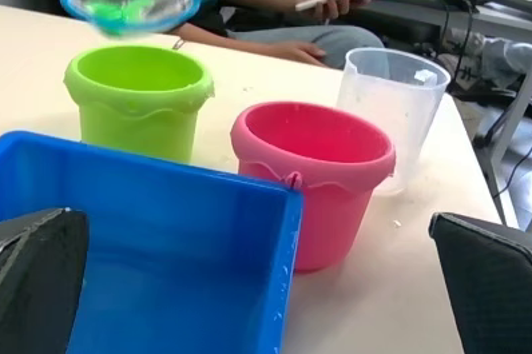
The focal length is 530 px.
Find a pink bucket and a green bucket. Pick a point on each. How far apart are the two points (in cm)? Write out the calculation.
Pink bucket: at (332, 167), depth: about 30.7 cm
Green bucket: at (138, 96), depth: about 35.8 cm
Offset across the image: about 13.3 cm
Depth offset = 35.8 - 30.7 = 5.1 cm
Straight-line distance = sqrt(offset across the image^2 + depth offset^2) = sqrt(13.3^2 + 5.1^2) = 14.2 cm
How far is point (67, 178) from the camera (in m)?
0.327
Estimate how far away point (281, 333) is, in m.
0.211
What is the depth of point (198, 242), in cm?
33.4
